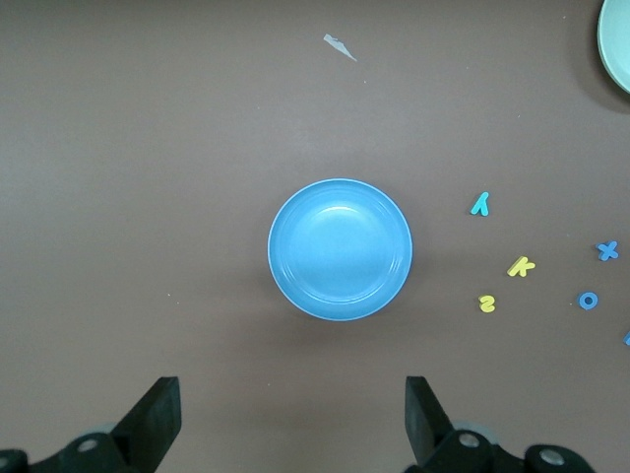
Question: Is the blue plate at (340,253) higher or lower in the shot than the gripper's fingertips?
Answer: higher

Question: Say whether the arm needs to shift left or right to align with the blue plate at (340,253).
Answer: right

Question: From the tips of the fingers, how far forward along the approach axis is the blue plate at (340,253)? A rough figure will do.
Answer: 38 cm

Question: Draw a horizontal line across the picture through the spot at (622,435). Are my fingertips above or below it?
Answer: above

